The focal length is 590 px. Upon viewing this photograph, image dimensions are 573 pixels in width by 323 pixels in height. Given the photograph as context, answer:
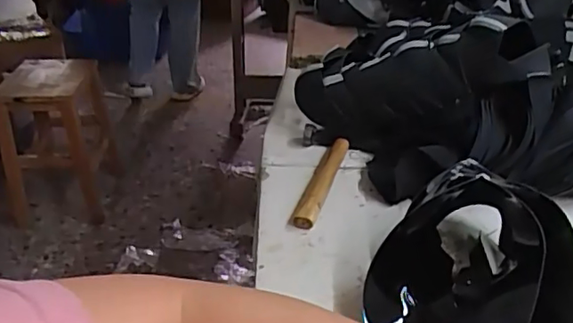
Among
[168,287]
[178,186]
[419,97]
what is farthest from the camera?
[178,186]

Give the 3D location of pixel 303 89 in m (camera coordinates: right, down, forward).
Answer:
(0.028, -0.116, 0.939)

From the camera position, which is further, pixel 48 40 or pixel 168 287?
pixel 48 40

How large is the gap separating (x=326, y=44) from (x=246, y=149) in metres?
1.285

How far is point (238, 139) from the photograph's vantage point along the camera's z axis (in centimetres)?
247.9

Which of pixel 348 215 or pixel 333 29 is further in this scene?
pixel 333 29

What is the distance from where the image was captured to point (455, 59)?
36.44 inches

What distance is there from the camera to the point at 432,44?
36.70 inches

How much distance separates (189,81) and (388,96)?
1935 millimetres

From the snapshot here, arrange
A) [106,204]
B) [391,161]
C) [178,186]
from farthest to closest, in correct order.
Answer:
1. [178,186]
2. [106,204]
3. [391,161]

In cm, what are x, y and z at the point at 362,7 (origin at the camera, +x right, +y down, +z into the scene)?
(19.0, -38.3, 144.3)

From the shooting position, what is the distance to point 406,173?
79.0 centimetres

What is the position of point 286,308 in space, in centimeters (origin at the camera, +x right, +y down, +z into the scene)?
(0.0, 8.5, 34.0)

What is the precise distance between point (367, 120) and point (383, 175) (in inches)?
5.49

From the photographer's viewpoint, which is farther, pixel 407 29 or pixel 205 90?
pixel 205 90

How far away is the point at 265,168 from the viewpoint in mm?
858

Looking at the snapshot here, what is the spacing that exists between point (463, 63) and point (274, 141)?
12.87 inches

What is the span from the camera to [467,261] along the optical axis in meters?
0.658

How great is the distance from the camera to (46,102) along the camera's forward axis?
1.761 metres

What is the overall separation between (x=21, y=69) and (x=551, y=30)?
1644 millimetres

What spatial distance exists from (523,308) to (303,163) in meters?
0.422

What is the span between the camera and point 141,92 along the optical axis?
2.726 metres

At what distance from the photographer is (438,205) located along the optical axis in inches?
24.14
